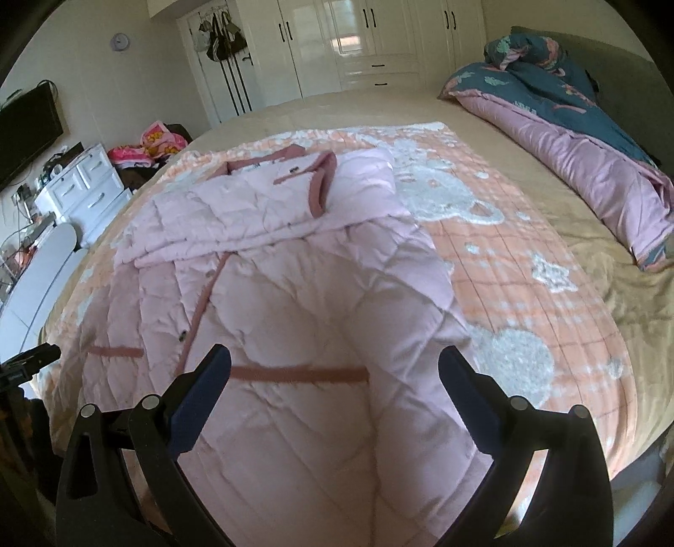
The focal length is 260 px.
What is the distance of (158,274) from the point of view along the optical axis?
327mm

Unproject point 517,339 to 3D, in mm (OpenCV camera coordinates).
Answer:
(167, 58, 189)

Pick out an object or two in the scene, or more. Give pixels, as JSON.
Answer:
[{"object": "darker pink collar", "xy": [270, 158]}]

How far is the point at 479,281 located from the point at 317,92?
260.6 centimetres

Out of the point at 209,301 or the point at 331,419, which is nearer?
the point at 331,419

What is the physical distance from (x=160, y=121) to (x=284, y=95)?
125.7 centimetres

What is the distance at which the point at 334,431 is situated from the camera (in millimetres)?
154

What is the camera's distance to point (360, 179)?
1.101ft

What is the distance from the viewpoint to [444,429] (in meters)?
0.14

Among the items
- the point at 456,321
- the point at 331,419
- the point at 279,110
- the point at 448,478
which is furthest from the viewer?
the point at 279,110

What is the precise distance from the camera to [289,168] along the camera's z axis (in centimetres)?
35.1

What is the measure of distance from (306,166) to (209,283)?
0.666 ft

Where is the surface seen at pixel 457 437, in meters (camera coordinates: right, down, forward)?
(0.079, 0.104, 0.129)

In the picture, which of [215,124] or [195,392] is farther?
[215,124]

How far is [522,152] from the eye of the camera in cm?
48.4

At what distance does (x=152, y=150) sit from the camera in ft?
5.21

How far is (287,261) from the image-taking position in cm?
29.2

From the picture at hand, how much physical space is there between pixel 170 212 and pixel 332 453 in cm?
40.9
